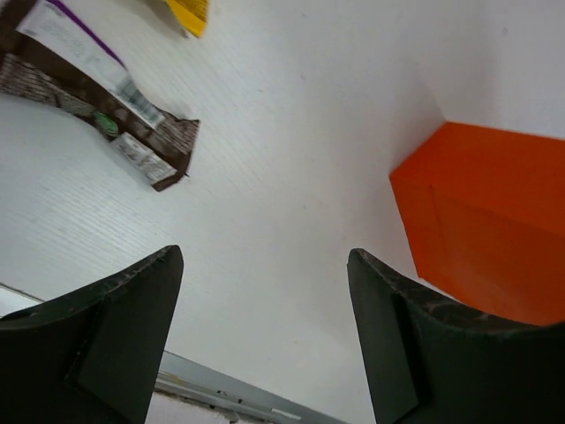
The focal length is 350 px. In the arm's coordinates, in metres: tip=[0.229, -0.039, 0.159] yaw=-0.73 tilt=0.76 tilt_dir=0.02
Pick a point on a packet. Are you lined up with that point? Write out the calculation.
Packet: pixel (56, 64)
Going straight down, the gripper lands at: (166, 181)
Error right in the picture ~ -0.053 m
Error up in the picture ~ 0.077 m
Picture right, in the arm's axes = (cos(yaw), sin(yaw)) = (cos(-0.73), sin(-0.73)) = (0.745, -0.667)
Picture up, in the arm's axes = (-sin(yaw), cos(yaw)) = (0.667, 0.745)
Move = error right * picture right + error up * picture up = -0.053 * (0.745, -0.667) + 0.077 * (0.667, 0.745) = (0.012, 0.093) m
Goal = tip + move = (0.229, -0.039) + (0.012, 0.093) = (0.241, 0.054) m
Length of the move = sqrt(0.012**2 + 0.093**2) = 0.094 m
Lined up (within 0.02 m)? 0.094 >= 0.02, so no
